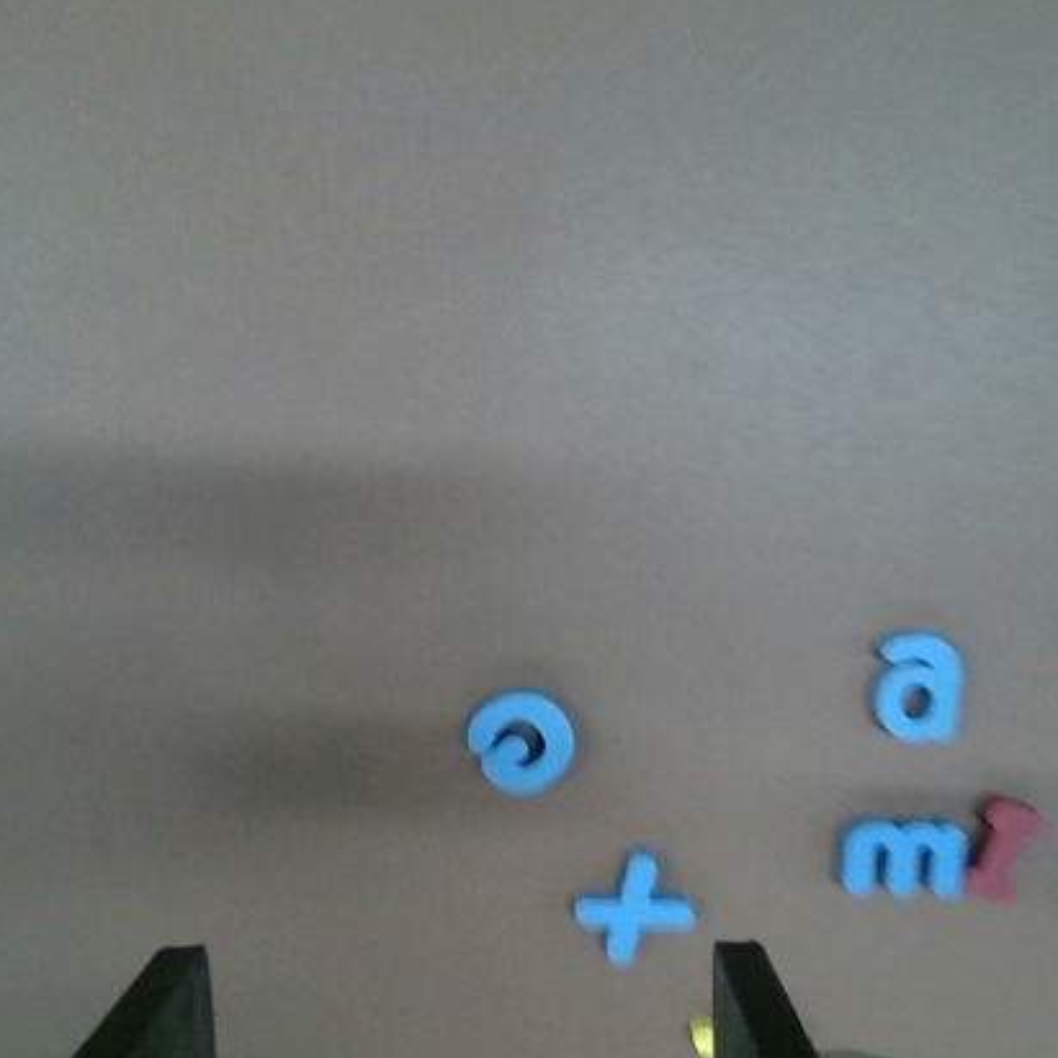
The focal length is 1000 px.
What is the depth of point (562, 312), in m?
0.291
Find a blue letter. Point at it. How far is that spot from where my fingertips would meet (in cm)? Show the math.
Where the fingertips would meet: at (462, 971), depth ≈ 16.4 cm
Blue letter: at (925, 662), depth ≈ 30.2 cm
Ahead = object depth − fingertip depth = 30.2 − 16.4 = 13.8 cm
Right of the fingertips ≈ 13.2 cm
Down from the fingertips ≈ -4.3 cm
Straight-line distance = √(ahead² + right² + down²) = √(13.8² + 13.2² + (-4.3)²) = 19.6 cm
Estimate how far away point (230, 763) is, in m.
0.320
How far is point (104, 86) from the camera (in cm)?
28.4
